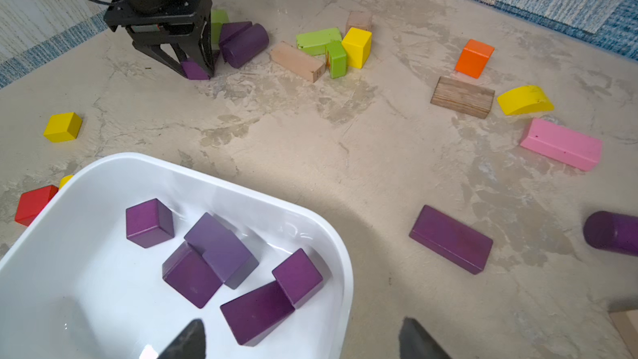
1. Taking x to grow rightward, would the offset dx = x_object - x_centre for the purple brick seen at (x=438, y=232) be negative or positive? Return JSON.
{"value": "positive"}
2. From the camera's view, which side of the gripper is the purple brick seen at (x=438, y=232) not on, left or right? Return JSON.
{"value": "left"}
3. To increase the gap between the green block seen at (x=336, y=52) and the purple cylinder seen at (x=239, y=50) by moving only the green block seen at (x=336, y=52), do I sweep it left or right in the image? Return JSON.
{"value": "right"}
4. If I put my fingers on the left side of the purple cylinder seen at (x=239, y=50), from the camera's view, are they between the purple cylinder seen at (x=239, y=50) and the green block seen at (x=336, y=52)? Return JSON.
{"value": "no"}
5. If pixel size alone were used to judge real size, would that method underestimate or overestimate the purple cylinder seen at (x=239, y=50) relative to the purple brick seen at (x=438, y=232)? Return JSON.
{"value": "underestimate"}
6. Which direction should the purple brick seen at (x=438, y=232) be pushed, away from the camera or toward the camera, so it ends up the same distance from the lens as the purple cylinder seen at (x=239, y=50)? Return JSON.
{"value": "away from the camera"}
